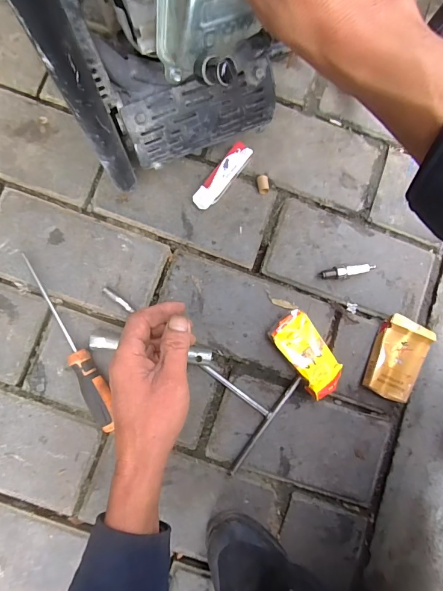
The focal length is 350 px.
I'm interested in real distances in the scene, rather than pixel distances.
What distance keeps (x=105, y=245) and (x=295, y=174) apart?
0.286 meters

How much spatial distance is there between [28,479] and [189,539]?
8.67 inches

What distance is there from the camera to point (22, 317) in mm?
462

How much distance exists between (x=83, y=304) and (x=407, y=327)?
1.434 ft

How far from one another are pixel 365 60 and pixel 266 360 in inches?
14.12

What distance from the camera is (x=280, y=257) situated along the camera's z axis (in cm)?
49.6

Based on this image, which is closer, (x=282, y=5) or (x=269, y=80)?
(x=282, y=5)

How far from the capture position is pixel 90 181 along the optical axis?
485mm

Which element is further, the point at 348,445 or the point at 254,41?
the point at 348,445

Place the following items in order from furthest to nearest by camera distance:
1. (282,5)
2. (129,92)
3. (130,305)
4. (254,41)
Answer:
(130,305) > (129,92) > (254,41) > (282,5)

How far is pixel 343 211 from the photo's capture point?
51.5 cm

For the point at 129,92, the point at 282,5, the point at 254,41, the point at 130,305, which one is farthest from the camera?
the point at 130,305

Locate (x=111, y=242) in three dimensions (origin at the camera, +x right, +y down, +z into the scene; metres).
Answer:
(-0.150, -0.072, 0.480)

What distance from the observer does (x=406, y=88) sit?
196 millimetres

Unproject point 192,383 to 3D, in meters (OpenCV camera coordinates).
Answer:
(-0.039, 0.116, 0.469)

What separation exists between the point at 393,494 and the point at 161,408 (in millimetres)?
398

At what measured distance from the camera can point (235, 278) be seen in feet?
1.601

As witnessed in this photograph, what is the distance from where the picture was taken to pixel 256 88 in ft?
1.232

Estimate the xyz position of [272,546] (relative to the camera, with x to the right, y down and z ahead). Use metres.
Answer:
(0.063, 0.307, 0.431)

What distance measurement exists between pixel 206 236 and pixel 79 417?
294 millimetres

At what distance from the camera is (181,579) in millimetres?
455

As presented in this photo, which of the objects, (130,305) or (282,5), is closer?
(282,5)

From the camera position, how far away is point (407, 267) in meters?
0.511
